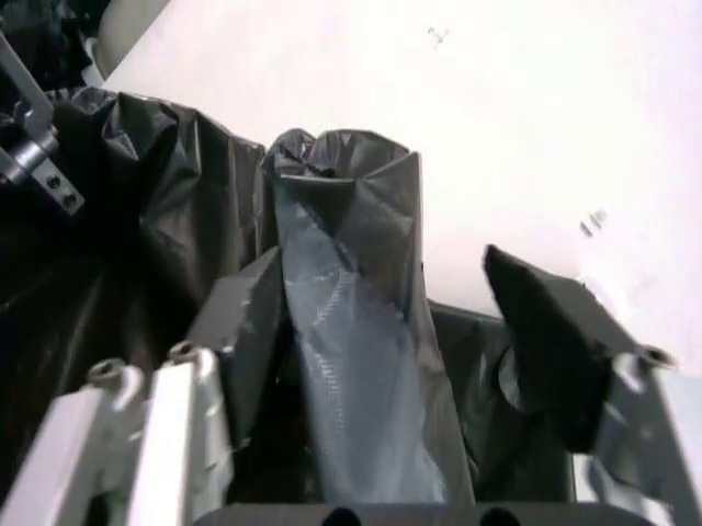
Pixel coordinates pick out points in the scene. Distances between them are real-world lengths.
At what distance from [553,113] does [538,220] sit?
0.107m

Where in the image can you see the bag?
(351,330)

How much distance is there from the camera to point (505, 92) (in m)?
0.462

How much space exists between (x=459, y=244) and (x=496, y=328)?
9.4 cm

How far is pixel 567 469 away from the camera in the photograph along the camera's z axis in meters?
0.344

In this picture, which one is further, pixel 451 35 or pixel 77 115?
pixel 451 35

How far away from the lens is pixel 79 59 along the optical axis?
0.942 metres

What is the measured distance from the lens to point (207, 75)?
616 millimetres

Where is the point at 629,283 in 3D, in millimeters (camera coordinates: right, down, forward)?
(313, 13, 387)

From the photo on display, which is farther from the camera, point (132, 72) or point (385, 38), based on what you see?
point (132, 72)

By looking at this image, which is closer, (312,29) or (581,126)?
(581,126)

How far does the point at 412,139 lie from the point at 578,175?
0.204 m

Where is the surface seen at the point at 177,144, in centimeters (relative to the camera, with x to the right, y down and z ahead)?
(-8.7, -4.8, 18.3)

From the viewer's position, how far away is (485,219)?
17.50 inches

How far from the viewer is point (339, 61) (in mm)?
544

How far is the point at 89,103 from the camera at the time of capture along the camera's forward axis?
0.187m

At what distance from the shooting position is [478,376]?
1.291 feet

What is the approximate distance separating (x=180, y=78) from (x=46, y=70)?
1.561 feet
